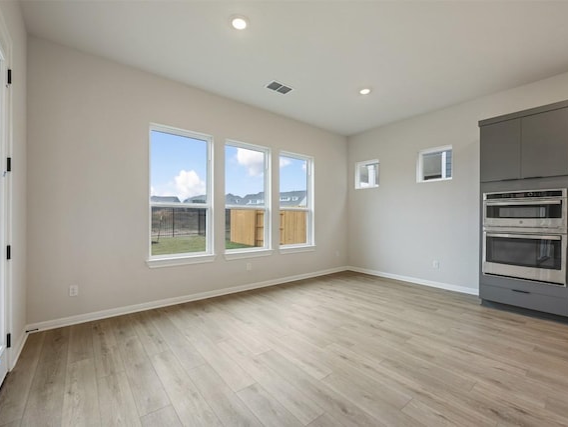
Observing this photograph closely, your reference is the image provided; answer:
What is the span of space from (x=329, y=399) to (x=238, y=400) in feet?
1.98

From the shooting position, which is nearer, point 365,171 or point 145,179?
point 145,179

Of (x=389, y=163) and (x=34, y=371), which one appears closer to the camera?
(x=34, y=371)

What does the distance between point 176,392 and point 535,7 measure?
13.9 feet

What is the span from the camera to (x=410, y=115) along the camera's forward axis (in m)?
4.76

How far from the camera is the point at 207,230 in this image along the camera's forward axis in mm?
4046

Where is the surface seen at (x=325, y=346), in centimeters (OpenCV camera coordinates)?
(39, 123, 248)

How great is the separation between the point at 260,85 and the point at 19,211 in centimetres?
302

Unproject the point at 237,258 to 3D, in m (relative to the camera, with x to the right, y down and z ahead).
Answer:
(-0.74, 0.71, 4.24)

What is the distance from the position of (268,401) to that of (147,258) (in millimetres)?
2421

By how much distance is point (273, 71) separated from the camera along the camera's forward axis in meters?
3.37

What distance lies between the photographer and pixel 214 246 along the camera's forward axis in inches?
158

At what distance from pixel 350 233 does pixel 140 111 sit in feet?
14.9

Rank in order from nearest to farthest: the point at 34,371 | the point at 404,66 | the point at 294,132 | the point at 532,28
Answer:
the point at 34,371 < the point at 532,28 < the point at 404,66 < the point at 294,132

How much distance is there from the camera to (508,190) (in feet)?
11.1

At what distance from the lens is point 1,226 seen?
1986mm

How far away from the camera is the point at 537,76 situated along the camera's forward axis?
11.2ft

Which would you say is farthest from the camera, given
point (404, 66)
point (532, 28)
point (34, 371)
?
point (404, 66)

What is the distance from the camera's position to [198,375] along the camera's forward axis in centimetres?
202

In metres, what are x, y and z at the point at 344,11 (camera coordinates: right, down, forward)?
(0.55, -1.81, 2.39)

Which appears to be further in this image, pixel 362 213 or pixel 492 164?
pixel 362 213

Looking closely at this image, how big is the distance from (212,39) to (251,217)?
2611 mm

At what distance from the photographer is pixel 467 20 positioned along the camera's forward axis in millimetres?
2465
